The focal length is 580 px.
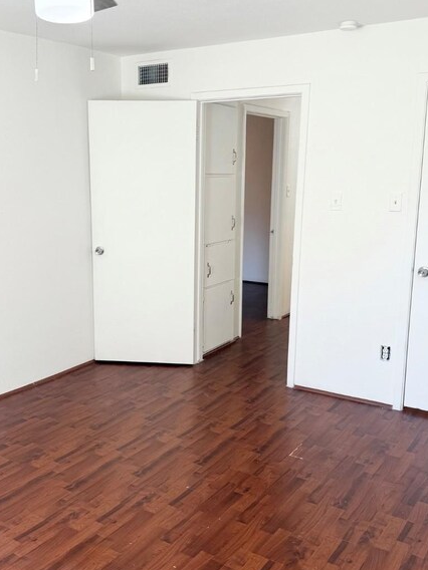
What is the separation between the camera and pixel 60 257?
14.1ft

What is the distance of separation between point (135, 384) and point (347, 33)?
2.78 m

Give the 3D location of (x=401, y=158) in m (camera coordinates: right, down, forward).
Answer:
(1.17, -0.79, 3.67)

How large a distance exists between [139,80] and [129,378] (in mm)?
2387

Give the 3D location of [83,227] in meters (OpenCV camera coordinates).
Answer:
(-1.03, -0.46, 4.49)

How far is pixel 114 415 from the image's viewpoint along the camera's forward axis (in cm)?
367

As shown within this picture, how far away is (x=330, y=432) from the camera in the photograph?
3525 millimetres

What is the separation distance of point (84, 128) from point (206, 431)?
8.11ft

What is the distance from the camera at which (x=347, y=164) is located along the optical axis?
3.85 meters

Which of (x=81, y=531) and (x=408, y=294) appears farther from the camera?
(x=408, y=294)

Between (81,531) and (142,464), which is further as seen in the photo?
(142,464)

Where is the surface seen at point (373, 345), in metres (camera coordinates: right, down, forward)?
(1.06, 0.41, 3.91)

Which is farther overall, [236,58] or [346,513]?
[236,58]

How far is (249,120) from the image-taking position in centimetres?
794

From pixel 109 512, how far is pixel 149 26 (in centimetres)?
287

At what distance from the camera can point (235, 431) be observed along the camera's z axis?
3.50 m

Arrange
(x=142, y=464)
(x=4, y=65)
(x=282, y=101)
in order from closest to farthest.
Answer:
1. (x=142, y=464)
2. (x=4, y=65)
3. (x=282, y=101)

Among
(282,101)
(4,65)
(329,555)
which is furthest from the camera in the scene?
(282,101)

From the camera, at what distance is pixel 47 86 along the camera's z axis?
4015mm

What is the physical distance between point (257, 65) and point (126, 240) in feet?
5.30

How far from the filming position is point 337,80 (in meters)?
3.81

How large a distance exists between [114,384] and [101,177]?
5.28ft

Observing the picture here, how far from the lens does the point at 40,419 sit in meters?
3.59
